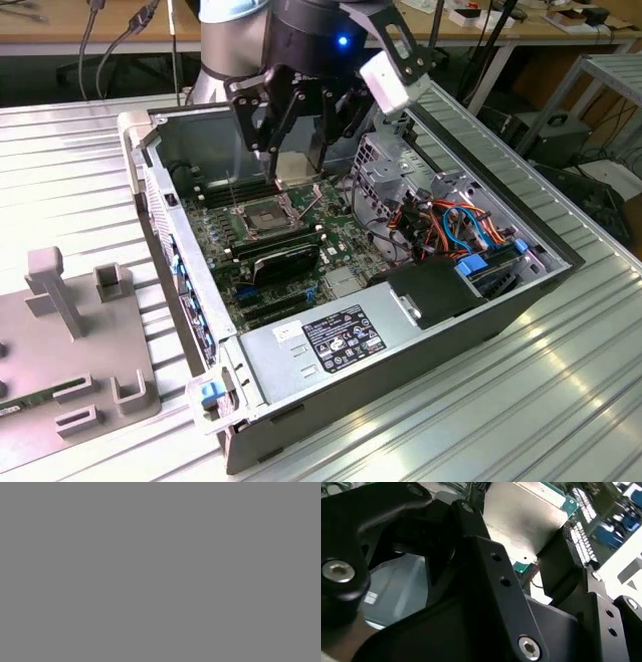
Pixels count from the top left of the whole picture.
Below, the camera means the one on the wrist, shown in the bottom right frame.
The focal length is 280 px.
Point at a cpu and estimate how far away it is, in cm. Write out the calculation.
Location: (525, 515)
Opposite edges: (485, 492), (551, 536)
Span in the image = √((551 - 485)² + (536 - 492)²) = 79 px
Actual span ≈ 4.3 cm
Depth = focal length × actual span / span in the image = 280 × 4.3 / 79 = 15.2 cm
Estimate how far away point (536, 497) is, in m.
0.139
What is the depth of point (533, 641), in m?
0.070
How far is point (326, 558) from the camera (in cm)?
6.4
